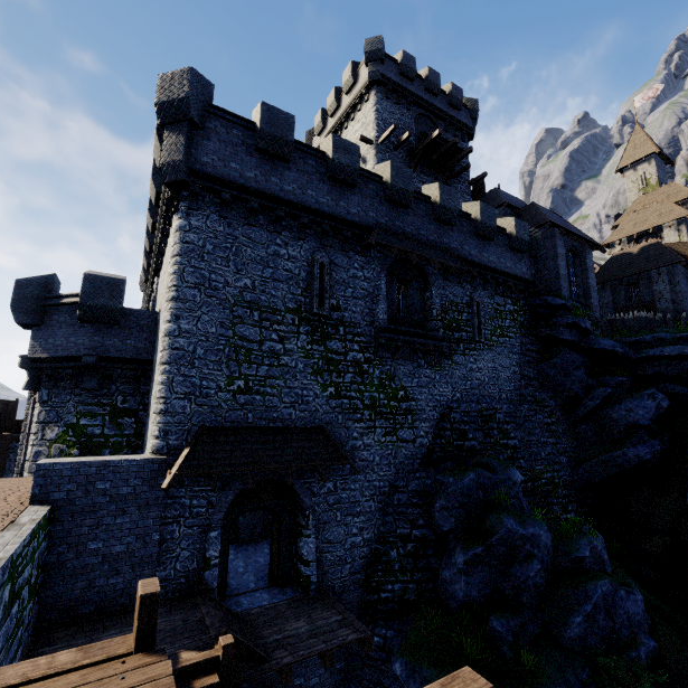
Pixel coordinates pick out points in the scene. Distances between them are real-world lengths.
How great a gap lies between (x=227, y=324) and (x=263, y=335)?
4.20 feet

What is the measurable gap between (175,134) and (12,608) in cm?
1301

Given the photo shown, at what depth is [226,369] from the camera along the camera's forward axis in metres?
12.0

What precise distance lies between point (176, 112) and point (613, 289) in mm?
34570

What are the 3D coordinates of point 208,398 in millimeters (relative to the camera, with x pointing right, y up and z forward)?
(-4370, -1781, 11568)

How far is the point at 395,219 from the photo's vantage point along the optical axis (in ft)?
54.4

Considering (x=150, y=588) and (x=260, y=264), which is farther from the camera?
(x=260, y=264)

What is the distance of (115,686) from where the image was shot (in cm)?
281

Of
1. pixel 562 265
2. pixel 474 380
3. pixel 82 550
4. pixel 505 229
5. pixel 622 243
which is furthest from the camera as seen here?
pixel 622 243

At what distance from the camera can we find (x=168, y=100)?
12.1 m

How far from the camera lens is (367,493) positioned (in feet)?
45.8

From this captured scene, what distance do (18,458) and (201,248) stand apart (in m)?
12.8

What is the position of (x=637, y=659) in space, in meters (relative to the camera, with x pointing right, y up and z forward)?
(9.38, -10.10, 11.26)

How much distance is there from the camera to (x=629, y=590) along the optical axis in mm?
12630

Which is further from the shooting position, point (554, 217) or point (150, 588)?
point (554, 217)

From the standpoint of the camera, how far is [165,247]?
15.8m

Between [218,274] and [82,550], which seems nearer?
[82,550]

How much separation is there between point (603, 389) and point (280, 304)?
19.1m

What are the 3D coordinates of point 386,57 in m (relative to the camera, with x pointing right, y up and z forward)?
(3.11, 20.95, 26.45)

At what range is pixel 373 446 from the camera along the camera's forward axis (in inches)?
568

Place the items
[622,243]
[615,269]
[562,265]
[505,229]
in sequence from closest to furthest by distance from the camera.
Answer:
[505,229], [562,265], [615,269], [622,243]

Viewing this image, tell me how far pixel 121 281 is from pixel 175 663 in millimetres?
12647

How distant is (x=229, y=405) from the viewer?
11.9 metres
